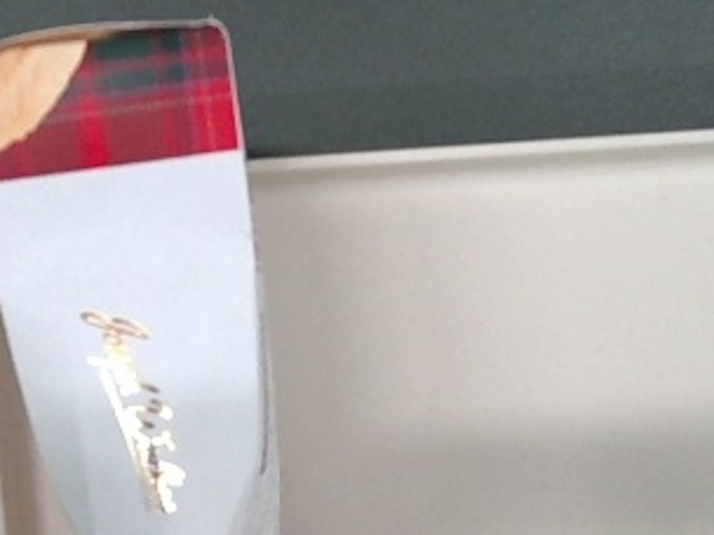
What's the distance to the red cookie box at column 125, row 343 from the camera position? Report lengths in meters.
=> about 0.120 meters
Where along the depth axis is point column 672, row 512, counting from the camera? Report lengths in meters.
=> about 0.254 meters
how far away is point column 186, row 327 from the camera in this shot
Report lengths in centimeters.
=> about 12.3 centimeters
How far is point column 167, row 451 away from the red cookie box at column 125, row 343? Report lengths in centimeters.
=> about 1.6 centimeters
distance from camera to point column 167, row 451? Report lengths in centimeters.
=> about 12.2 centimeters
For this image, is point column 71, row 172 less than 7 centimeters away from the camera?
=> no
